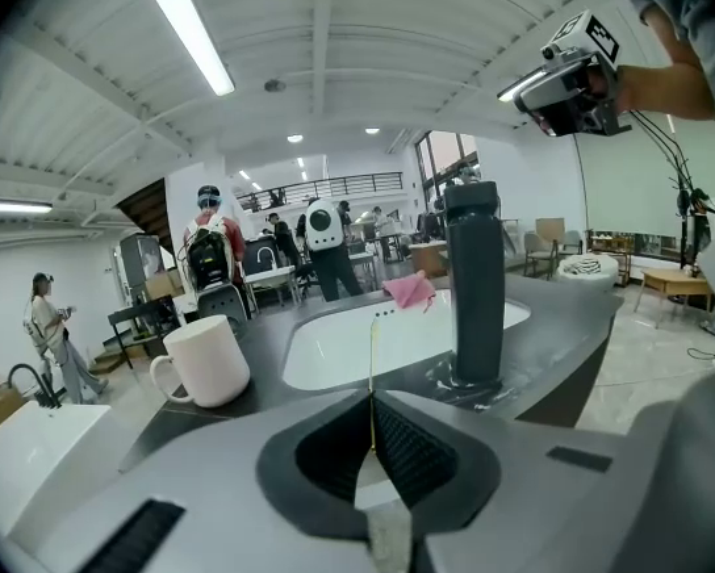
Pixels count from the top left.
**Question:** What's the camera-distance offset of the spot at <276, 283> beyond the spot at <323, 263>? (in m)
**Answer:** Something like 0.48 metres.

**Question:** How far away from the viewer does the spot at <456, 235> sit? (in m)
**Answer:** 0.13 metres from the camera.

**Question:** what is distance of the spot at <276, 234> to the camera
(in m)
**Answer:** I'd say 2.87 metres.

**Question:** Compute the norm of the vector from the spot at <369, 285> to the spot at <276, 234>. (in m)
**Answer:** My estimate is 1.61 metres.

